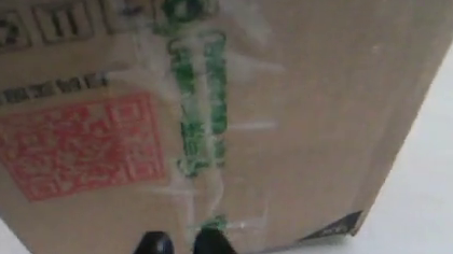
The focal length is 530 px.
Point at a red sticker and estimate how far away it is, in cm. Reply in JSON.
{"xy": [74, 144], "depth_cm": 14.1}
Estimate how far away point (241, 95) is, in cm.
13.5
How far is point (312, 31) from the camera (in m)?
0.120
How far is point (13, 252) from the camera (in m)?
0.244
